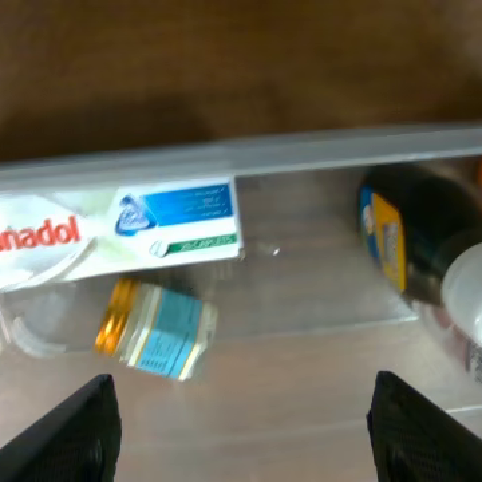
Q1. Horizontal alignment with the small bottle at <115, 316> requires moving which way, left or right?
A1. left

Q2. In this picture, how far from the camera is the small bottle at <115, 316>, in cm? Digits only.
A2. 20

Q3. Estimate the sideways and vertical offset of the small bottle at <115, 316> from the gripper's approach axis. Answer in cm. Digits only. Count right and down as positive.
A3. -6, 5

